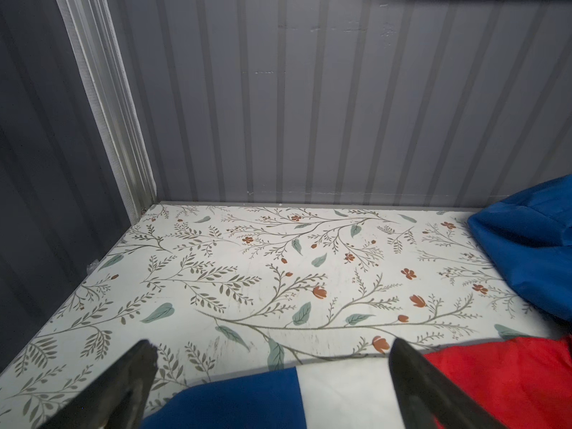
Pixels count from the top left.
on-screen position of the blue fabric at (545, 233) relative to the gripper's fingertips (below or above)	above
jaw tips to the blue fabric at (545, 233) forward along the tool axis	18.2 cm
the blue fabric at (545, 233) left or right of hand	right
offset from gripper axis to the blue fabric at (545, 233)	32.7 cm to the right; 6.0 cm down
